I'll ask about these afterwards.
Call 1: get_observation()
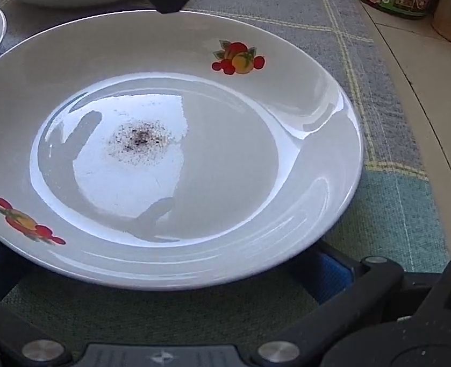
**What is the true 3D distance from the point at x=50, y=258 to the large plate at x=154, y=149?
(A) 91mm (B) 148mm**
A

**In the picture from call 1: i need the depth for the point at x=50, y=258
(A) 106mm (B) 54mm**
A

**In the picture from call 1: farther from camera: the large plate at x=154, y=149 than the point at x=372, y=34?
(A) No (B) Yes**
A

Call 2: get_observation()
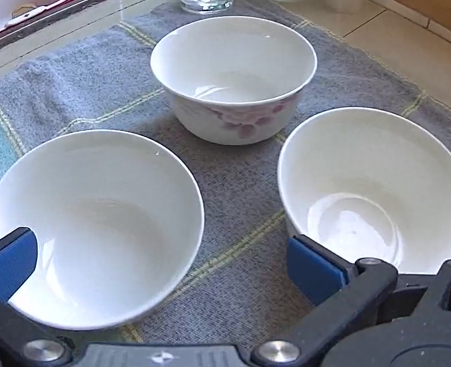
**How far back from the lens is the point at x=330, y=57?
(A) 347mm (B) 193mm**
A

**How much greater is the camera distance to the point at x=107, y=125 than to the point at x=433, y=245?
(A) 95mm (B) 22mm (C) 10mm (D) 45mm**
A

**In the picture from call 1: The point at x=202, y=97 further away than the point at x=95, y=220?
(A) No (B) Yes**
B

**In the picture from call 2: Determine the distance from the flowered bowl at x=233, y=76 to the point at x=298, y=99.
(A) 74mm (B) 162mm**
A

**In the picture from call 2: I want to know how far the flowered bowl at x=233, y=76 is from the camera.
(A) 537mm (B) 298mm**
B

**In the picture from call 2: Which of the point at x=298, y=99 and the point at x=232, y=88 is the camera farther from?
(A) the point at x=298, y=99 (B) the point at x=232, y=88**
B

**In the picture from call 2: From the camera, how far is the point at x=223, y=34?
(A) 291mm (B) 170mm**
A

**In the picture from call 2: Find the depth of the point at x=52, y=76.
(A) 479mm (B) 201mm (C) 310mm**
C

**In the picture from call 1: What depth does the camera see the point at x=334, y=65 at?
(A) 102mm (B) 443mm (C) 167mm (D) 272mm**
D

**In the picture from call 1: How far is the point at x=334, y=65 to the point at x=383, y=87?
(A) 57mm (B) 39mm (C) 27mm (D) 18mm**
B

